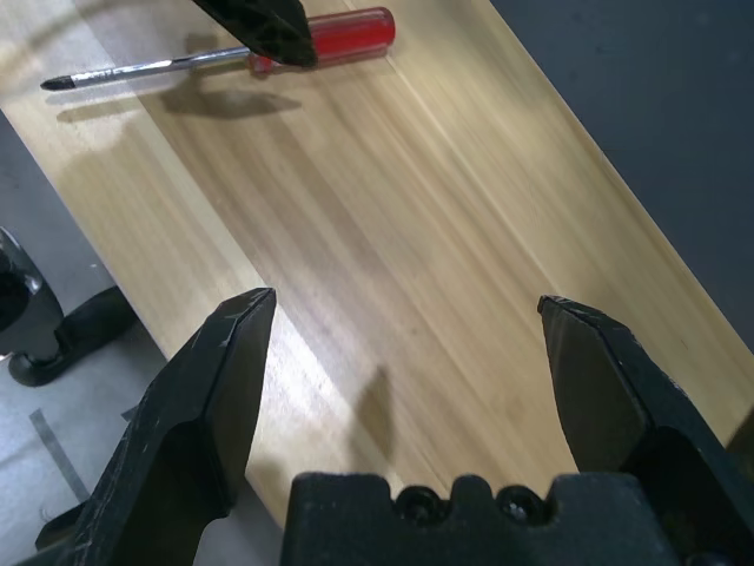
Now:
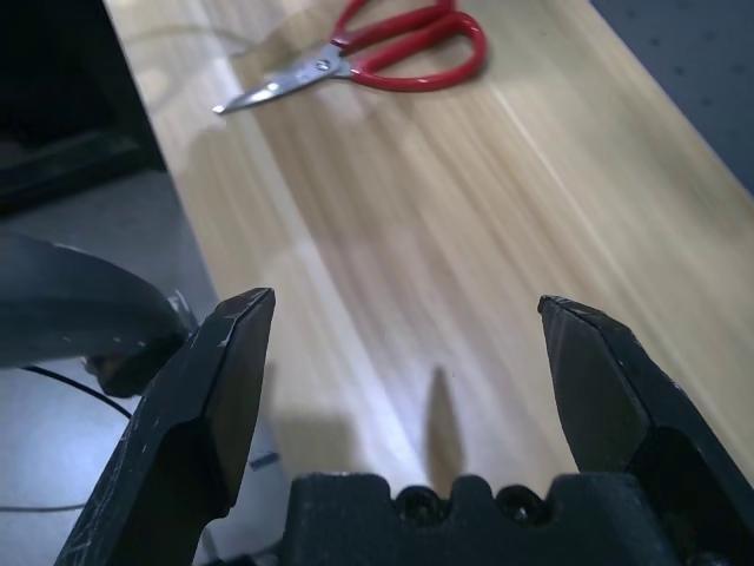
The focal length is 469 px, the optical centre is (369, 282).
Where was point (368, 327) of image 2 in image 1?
[223, 199]
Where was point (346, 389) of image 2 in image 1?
[209, 258]
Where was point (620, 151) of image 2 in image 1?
[440, 36]
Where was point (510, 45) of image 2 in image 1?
out of view
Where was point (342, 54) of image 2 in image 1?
out of view
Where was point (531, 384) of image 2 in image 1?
[379, 237]
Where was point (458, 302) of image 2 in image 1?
[308, 172]
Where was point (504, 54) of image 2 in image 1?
out of view
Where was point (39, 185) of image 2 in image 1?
out of view
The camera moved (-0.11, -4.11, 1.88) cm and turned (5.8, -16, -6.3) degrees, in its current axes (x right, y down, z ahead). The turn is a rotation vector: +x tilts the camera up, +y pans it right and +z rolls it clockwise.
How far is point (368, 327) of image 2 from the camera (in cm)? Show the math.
Match in image 1: (223, 199)
Lens distortion: small
Corrected for the turn = (223, 199) rotated by (-5.8, 16, 6.3) degrees = (366, 242)
Disparity in y = 242 − 327 = -85 px
Pixels from centre = 242 − 282 = -40 px
Depth = (focal length × move down − pixels from centre × move ahead) / disparity = (469 × (-4.11) − (-40) × 1.88) / (-85) = (-1927.59 − (-75.2)) / (-85) = -1852.39 / (-85) = 21.8 cm
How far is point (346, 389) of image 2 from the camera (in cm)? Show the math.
Match in image 1: (209, 258)
Lens distortion: small
Corrected for the turn = (209, 258) rotated by (-5.8, 16, 6.3) degrees = (347, 296)
Disparity in y = 296 − 389 = -93 px
Pixels from centre = 296 − 282 = 14 px
Depth = (focal length × move down − pixels from centre × move ahead) / disparity = (469 × (-4.11) − 14 × 1.88) / (-93) = (-1927.59 − 26.32) / (-93) = -1953.91 / (-93) = 21.0 cm
